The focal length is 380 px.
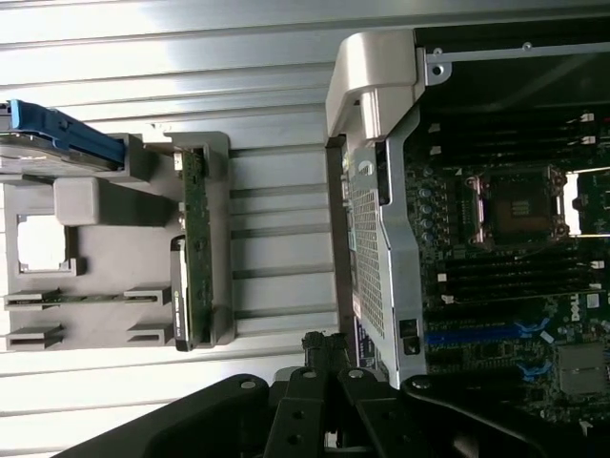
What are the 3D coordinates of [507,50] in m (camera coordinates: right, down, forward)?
(0.111, -0.100, 0.203)

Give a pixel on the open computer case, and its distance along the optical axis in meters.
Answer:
[381, 248], 0.219 meters

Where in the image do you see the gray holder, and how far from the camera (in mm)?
(115, 248), 364 mm

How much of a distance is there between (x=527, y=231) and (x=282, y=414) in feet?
1.146

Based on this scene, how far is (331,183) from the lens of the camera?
1.158 ft

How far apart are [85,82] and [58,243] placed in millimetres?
161

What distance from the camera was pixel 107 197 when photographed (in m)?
0.236

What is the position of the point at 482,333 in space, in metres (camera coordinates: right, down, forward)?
(0.171, 0.095, 0.356)

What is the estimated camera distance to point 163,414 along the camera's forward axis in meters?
0.085

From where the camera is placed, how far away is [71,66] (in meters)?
0.366

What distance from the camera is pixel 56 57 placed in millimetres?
366

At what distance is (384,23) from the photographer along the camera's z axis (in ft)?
1.210

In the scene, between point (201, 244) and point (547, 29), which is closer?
point (547, 29)

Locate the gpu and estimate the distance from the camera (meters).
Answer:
[195, 243], 0.304 meters

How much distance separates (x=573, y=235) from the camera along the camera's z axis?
1.135ft

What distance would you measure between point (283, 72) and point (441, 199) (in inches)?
7.77

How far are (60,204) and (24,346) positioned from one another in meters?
0.201

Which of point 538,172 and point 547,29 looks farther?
point 538,172

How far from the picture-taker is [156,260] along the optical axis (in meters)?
0.365

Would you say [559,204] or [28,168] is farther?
[559,204]
